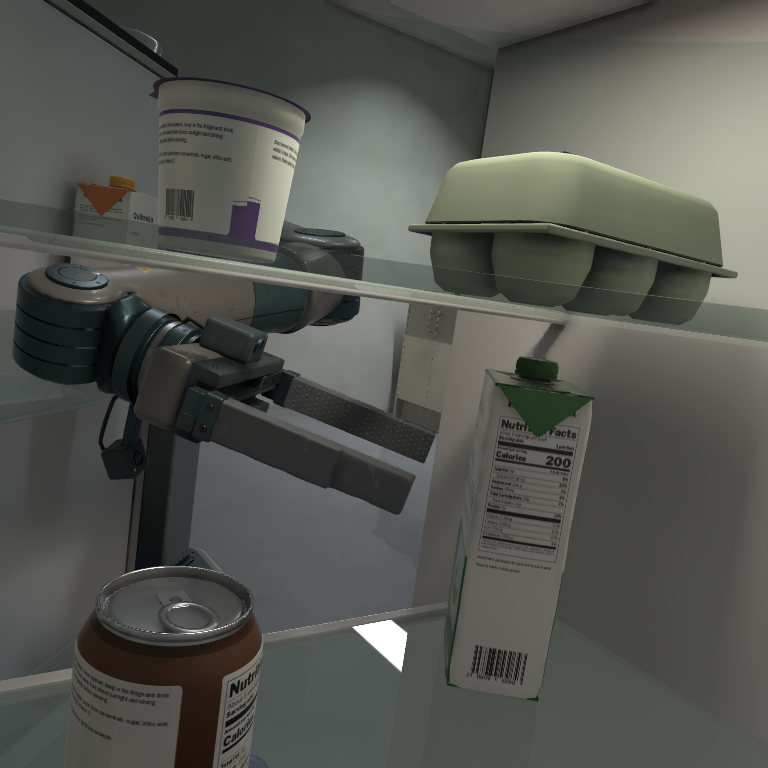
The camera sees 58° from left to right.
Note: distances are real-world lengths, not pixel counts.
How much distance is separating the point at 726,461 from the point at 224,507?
7.927ft

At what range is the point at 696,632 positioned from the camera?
1.489ft

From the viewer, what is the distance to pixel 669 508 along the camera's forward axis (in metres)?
0.474

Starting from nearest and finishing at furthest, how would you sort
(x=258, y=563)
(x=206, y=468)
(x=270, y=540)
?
1. (x=258, y=563)
2. (x=270, y=540)
3. (x=206, y=468)

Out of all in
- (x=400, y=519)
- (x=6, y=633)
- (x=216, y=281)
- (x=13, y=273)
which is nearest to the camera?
(x=216, y=281)

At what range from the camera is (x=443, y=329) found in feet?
15.615

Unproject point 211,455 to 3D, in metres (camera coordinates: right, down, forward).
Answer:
(-0.848, 0.352, 3.392)

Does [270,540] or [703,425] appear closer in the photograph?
[703,425]

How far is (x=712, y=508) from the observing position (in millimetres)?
449

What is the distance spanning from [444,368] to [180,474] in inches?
135.53

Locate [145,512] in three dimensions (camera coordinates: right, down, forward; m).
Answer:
(-0.479, 0.258, 1.385)

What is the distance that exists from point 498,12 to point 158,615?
0.524 metres

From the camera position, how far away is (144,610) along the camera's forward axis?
0.797 ft

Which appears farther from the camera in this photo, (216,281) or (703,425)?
(216,281)

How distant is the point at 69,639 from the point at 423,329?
4162mm

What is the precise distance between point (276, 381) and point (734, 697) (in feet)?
1.238

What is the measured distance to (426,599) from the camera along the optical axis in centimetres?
68.5

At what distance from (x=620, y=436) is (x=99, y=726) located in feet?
1.301

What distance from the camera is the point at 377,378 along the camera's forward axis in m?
5.252

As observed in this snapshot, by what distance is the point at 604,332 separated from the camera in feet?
1.720

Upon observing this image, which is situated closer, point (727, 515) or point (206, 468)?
point (727, 515)

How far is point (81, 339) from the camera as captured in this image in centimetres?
46.7

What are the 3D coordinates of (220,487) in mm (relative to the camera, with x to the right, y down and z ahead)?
(-690, 437, 2909)
